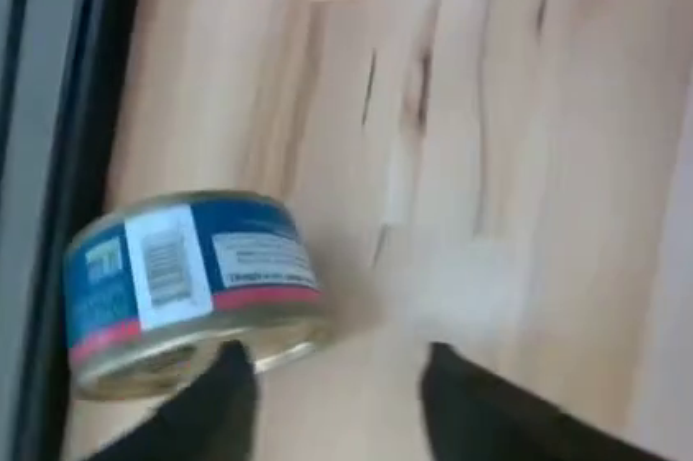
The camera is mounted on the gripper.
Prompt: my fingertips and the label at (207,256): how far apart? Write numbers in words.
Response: Five centimetres.

